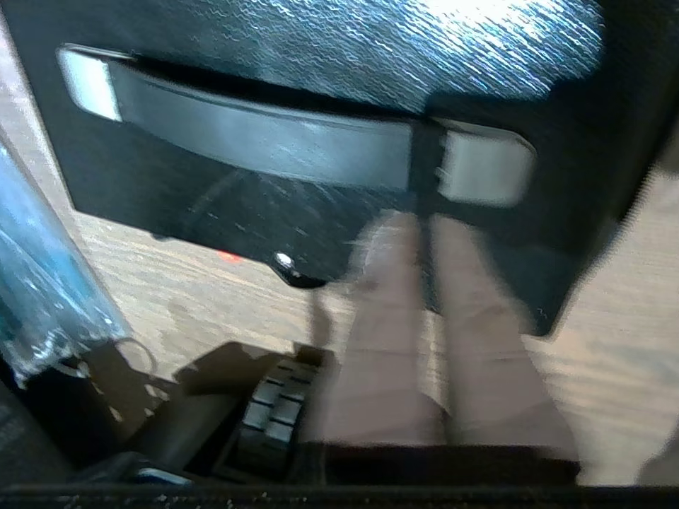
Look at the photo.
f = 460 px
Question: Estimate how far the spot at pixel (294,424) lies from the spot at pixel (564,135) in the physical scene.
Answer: 39.8cm

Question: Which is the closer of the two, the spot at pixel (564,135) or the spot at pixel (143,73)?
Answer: the spot at pixel (564,135)

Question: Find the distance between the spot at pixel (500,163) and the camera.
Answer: 15.8cm

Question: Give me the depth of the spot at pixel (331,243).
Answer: 20.7cm

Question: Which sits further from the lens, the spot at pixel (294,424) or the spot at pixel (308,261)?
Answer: the spot at pixel (294,424)

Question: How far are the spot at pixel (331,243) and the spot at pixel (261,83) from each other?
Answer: 7.2cm

